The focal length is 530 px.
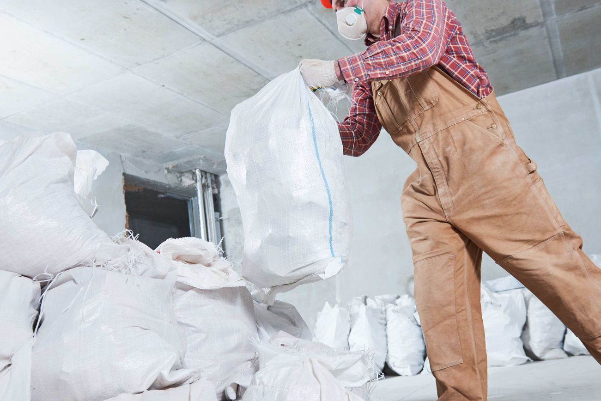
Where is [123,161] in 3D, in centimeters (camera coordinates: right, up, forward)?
(-174, 38, 535)

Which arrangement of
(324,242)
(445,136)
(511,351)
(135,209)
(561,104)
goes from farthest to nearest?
(135,209)
(561,104)
(511,351)
(445,136)
(324,242)

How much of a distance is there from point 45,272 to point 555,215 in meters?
1.14

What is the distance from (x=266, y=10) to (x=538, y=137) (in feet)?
8.62

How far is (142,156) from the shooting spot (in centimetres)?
546

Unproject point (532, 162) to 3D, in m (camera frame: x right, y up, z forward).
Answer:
(0.58, 0.10, 1.29)

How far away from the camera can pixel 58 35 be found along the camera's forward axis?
3265mm

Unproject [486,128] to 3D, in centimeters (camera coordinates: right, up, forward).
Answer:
(46, 18, 129)

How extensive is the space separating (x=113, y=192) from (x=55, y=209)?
425 cm

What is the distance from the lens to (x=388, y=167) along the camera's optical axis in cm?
505

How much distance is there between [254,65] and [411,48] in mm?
2774

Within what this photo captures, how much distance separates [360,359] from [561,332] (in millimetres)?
2565

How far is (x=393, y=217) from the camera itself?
4.92m

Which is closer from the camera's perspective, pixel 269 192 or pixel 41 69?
pixel 269 192

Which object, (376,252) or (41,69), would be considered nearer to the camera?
(41,69)

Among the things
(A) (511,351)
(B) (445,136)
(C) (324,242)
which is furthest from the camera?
(A) (511,351)

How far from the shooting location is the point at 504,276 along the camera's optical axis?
399 cm

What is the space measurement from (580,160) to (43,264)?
424 cm

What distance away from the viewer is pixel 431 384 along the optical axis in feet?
9.18

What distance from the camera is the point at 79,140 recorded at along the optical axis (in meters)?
4.89

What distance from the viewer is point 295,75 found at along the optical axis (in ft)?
4.02

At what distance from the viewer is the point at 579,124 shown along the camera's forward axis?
4297 mm
